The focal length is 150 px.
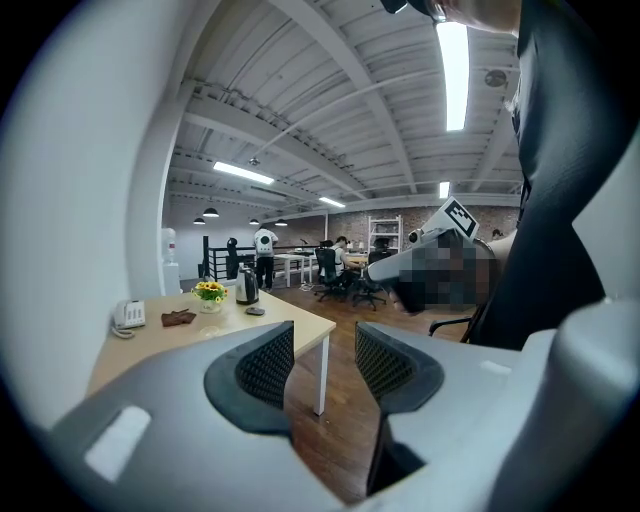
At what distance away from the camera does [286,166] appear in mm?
3206

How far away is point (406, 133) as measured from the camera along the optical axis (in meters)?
1.80

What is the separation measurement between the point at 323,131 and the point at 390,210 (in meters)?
3.35

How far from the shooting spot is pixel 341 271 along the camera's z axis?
3.01m

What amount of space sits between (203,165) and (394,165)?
417.5 centimetres

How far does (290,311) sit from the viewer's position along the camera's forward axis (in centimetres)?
82.8

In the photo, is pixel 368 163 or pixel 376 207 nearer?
pixel 368 163

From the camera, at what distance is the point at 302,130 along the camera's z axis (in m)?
2.03

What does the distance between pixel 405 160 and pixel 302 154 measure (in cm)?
184.5

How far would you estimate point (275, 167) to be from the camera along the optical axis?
3.22 metres

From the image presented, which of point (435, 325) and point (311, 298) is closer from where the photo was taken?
point (435, 325)

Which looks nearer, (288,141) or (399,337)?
(399,337)

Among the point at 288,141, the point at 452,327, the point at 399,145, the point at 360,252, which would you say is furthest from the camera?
the point at 360,252

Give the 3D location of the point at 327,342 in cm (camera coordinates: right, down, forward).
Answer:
(2.8, 45.6, 70.3)

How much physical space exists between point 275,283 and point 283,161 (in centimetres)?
293.0

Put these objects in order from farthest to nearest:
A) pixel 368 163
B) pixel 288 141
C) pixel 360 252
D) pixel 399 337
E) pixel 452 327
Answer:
pixel 360 252, pixel 368 163, pixel 288 141, pixel 452 327, pixel 399 337

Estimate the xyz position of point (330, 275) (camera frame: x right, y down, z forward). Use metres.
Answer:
(0.165, 0.438, 2.912)

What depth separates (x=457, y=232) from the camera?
168 mm

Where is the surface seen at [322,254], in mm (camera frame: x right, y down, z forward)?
(9, 27, 2869)

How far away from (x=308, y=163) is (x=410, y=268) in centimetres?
290.1

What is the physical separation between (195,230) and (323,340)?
5.78 meters

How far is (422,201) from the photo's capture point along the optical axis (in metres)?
3.92

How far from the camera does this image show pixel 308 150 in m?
2.46
